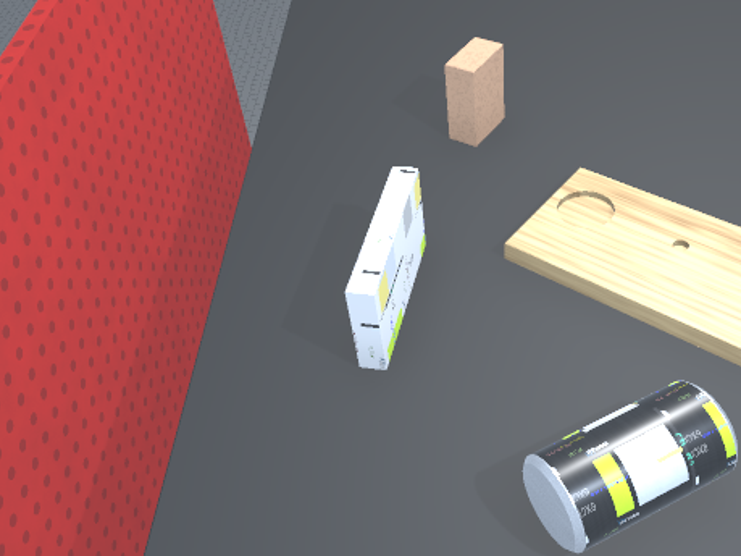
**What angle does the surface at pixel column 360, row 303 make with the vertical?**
0°.

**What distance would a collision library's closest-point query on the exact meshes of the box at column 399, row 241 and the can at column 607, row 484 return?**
0.147 metres.

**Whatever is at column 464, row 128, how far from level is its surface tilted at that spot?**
90°.

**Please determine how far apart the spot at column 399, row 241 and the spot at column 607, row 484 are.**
0.250 metres.

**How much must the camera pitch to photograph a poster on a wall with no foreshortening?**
44°.

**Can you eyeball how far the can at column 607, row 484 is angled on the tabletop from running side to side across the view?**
26°.

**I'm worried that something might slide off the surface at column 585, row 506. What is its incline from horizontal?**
44°.

